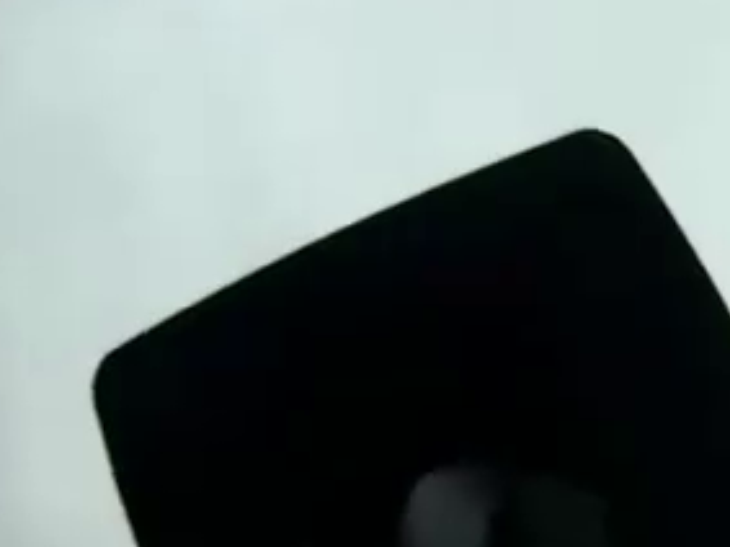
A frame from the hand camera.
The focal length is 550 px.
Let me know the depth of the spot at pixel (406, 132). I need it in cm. 18.9
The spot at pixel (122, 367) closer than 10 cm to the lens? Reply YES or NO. NO
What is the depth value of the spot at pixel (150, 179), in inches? 8.2
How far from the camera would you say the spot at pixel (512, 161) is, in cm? 17.6
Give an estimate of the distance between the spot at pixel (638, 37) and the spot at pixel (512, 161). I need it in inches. 3.3
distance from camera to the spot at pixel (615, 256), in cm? 15.7
